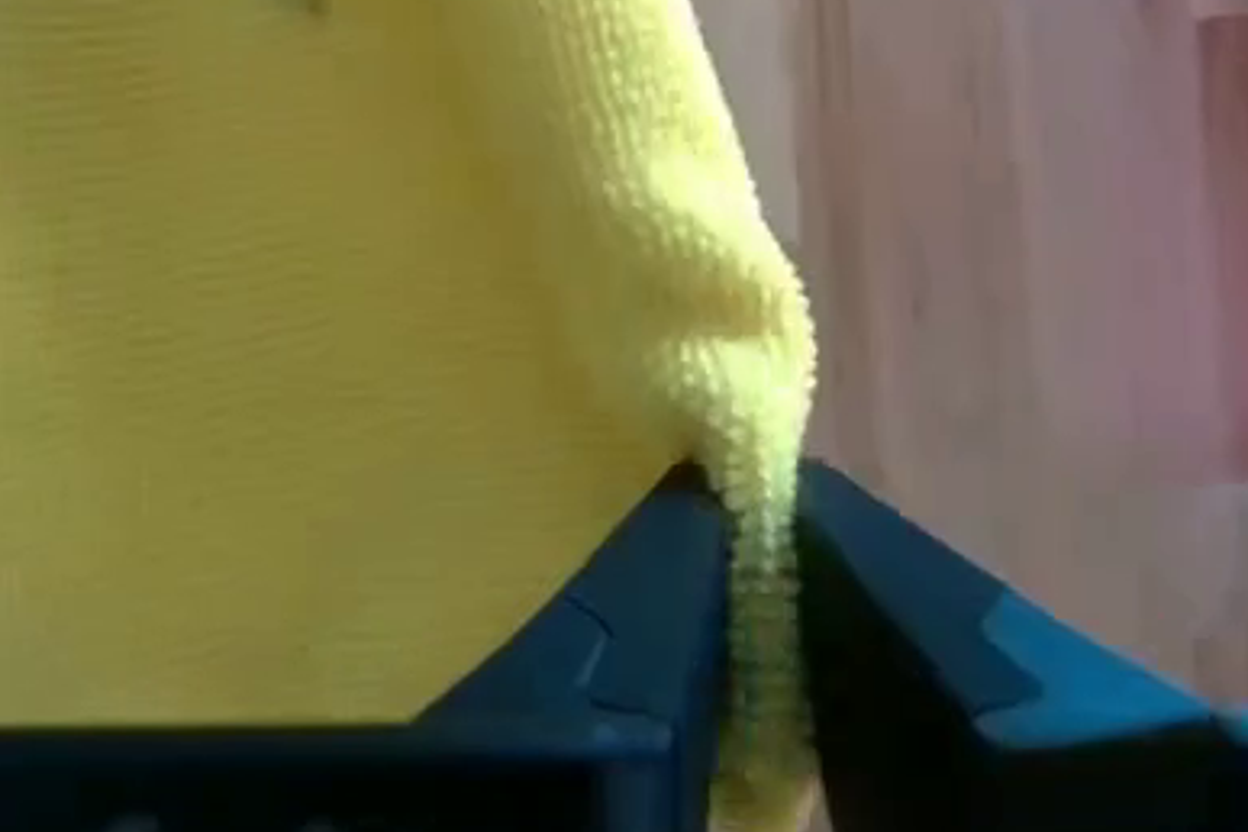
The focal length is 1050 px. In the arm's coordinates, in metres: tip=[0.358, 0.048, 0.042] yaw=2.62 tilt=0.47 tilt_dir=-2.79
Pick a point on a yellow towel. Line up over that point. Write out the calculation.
Yellow towel: pixel (756, 401)
Spot straight below the gripper: (618, 450)
Error right in the image: about -0.004 m
Error up in the image: about 0.011 m
Image right, in the arm's axes = (cos(yaw), sin(yaw)) = (cos(2.62), sin(2.62)) = (-0.867, 0.498)
Image up, in the arm's axes = (-sin(yaw), cos(yaw)) = (-0.498, -0.867)
Move = error right * image right + error up * image up = -0.004 * (-0.867, 0.498) + 0.011 * (-0.498, -0.867) = (-0.002, -0.012) m
Target = tip + move = (0.358, 0.048) + (-0.002, -0.012) = (0.356, 0.036) m
Distance to move = sqrt((-0.002)^2 + (-0.012)^2) = 0.012 m
Lined up to begin with (within 0.02 m)? 0.012 < 0.02, so yes
